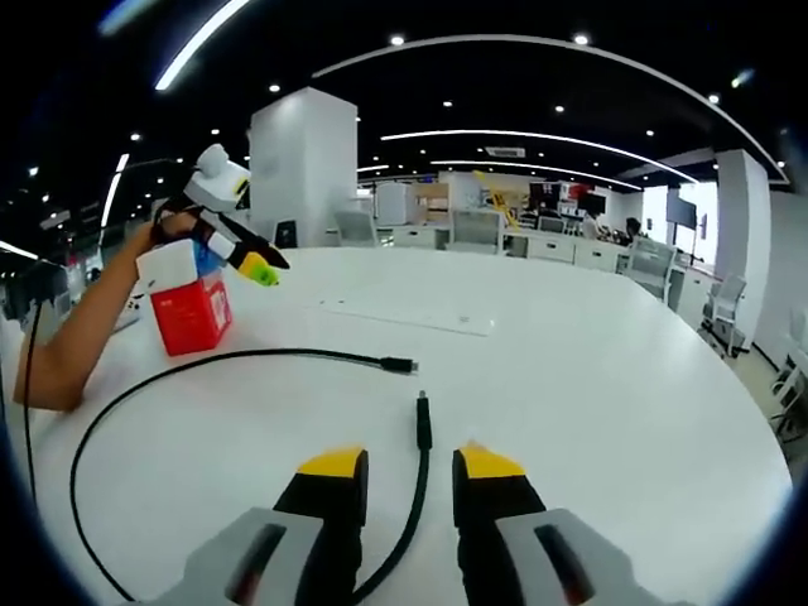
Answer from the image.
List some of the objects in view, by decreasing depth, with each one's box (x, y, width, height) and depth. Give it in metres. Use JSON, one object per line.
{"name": "black monitor", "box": [578, 192, 28, 23], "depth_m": 3.567}
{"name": "office chair", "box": [538, 216, 28, 18], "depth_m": 3.183}
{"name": "office chair", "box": [335, 210, 44, 37], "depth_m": 2.314}
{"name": "white cabinet", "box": [391, 226, 46, 23], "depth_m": 2.235}
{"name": "office chair", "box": [447, 210, 58, 45], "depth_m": 2.048}
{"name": "white cabinet", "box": [526, 235, 50, 29], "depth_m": 1.787}
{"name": "white cabinet", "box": [574, 240, 51, 33], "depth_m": 1.686}

